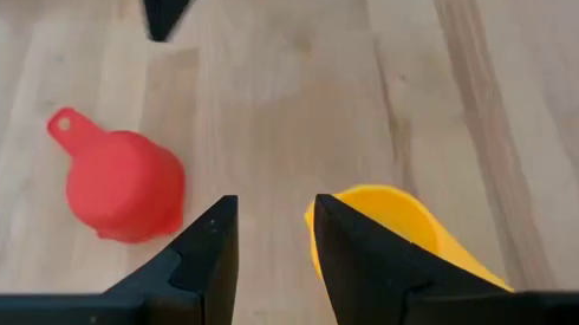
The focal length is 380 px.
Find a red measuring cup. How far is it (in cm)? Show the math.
Position in the image: (125, 179)
Endpoints: (94, 228), (130, 131)
Size in pixels = √((130 − 94)² + (228 − 131)²) = 103 px
Actual size ≈ 6.6 cm
Depth = focal length × actual size ÷ size in pixels = 380 × 6.6 ÷ 103 = 24.3 cm
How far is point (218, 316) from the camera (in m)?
0.065
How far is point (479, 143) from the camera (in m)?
0.236
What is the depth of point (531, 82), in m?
0.242
